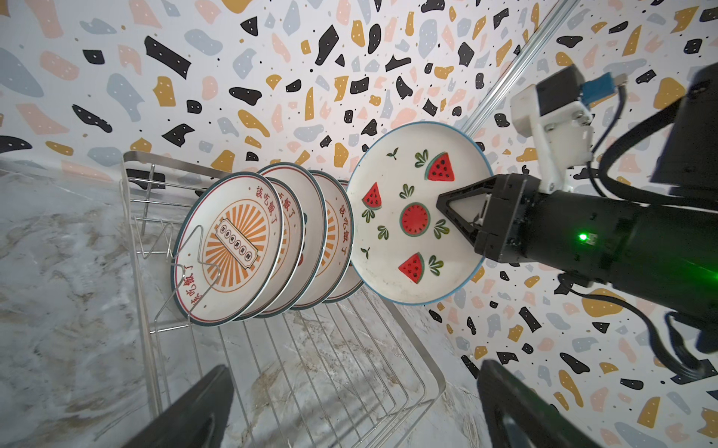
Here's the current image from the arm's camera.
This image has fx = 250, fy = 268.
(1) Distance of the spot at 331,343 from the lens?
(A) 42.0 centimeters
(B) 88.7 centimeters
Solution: (A)
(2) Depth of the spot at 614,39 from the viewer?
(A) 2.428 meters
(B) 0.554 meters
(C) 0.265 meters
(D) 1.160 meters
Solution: (B)
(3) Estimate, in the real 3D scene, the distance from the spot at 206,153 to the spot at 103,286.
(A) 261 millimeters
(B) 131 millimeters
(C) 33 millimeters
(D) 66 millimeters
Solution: (A)
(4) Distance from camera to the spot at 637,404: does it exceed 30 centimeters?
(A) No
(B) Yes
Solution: (B)
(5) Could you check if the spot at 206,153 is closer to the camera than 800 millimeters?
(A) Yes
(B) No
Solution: (A)
